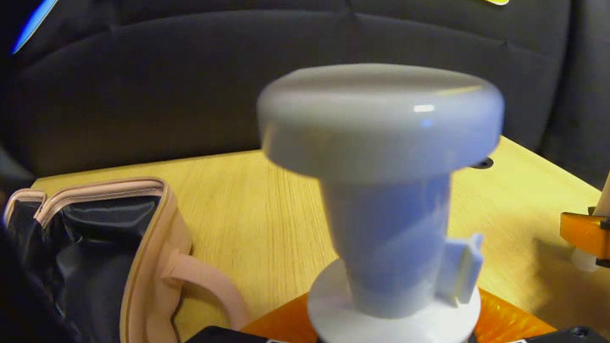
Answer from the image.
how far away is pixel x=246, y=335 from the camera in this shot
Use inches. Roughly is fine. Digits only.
3
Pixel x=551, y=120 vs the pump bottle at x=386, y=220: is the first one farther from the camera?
Yep
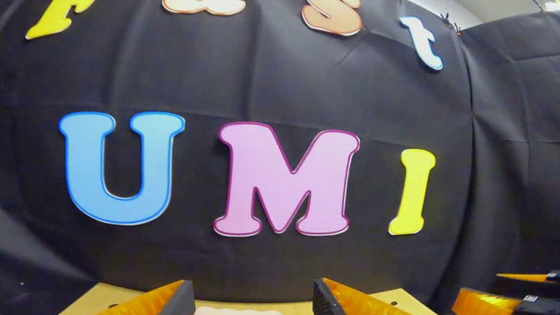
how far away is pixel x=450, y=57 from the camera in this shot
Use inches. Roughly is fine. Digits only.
30
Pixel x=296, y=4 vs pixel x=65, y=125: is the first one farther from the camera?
Yep
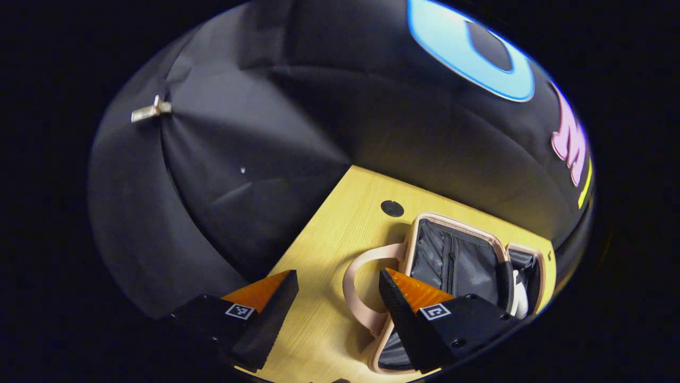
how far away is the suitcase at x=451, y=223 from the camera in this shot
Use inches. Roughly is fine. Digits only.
10
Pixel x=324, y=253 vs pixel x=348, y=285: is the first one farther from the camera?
Yep
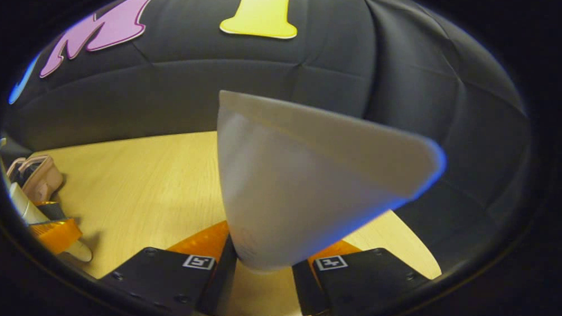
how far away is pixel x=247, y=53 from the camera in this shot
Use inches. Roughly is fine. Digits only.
12
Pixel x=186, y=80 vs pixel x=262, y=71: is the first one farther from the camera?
Nope
